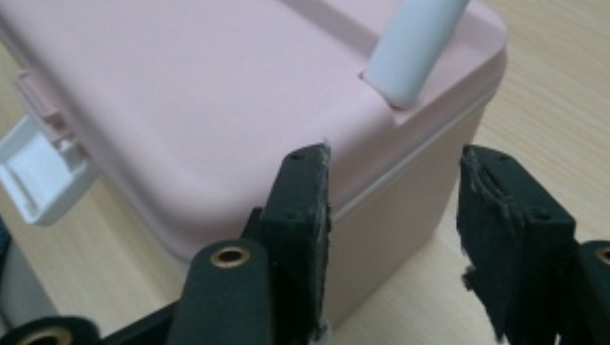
Pixel [594, 18]: how much farther than pixel [333, 143]?
[A] 0.286 m
[B] 0.145 m
[C] 0.074 m
=> [A] 0.286 m
Tell me the distance from the viewpoint to pixel [184, 184].
[A] 0.245 m
[B] 0.125 m
[C] 0.942 m
[D] 0.480 m
=> [B] 0.125 m
Is pixel [5, 205] set back farther from the camera than pixel [41, 60]?
[A] Yes
[B] No
=> [A] Yes
What's the camera's distance to pixel [335, 45]?
[A] 0.255 m
[B] 0.164 m
=> [B] 0.164 m
What is the distance between the camera and pixel [184, 47]?
[A] 0.166 m
[B] 0.089 m
[C] 0.307 m
=> [A] 0.166 m
how far apart pixel [5, 205] and pixel [184, 184]
[A] 0.159 m
[B] 0.247 m
=> [B] 0.247 m
